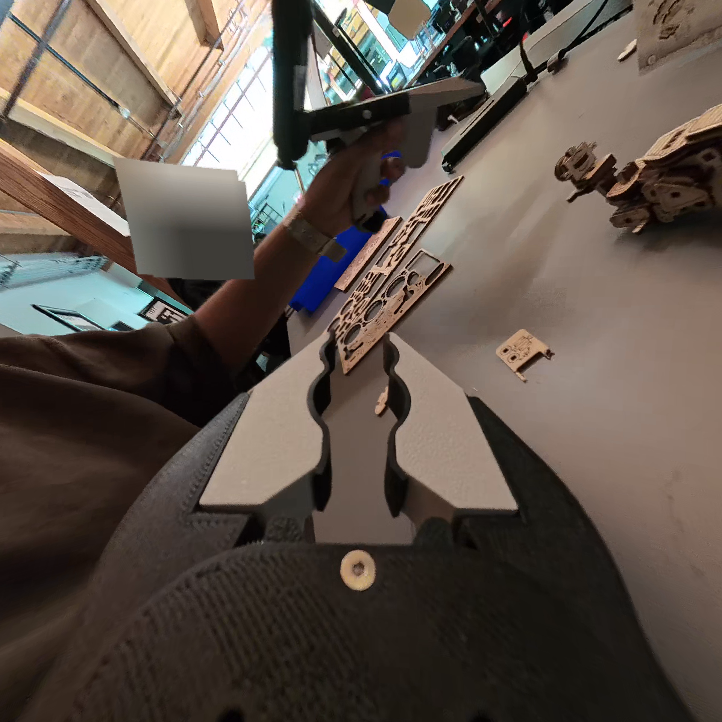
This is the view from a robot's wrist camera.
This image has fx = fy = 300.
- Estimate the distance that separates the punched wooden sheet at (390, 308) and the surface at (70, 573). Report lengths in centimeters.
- 34.1cm.
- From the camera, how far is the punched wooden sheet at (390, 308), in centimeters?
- 35.7cm.
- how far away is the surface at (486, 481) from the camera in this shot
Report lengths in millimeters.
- 68mm.
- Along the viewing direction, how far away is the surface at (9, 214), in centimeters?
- 329.1cm.
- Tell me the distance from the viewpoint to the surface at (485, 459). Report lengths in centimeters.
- 7.3cm.
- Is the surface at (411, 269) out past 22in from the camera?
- No.
